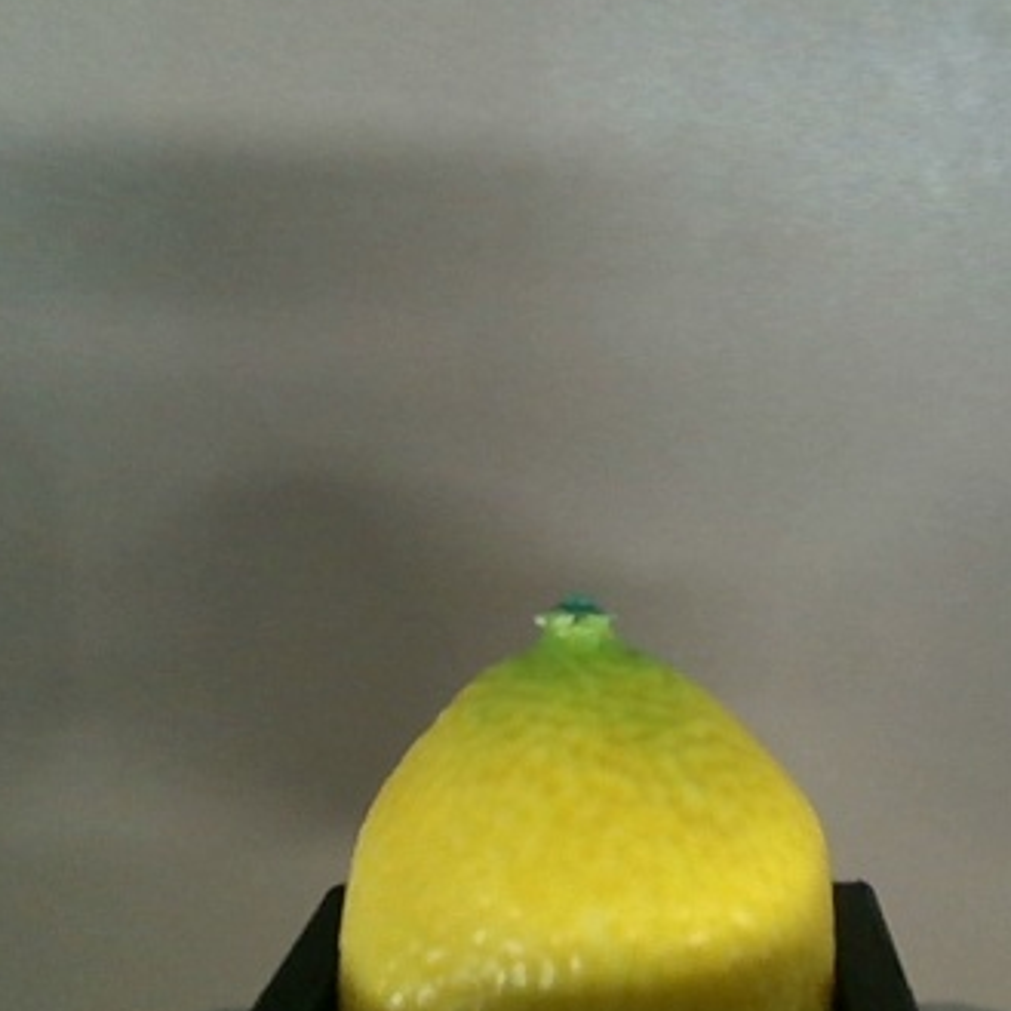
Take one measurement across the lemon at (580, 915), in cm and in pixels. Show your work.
Actual span ≈ 5.1 cm
Opposite edges: (345, 915), (831, 915)
Apparent span = 831 - 345 = 486 px
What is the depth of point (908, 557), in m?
0.270
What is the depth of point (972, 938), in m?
0.298
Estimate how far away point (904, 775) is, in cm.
28.4
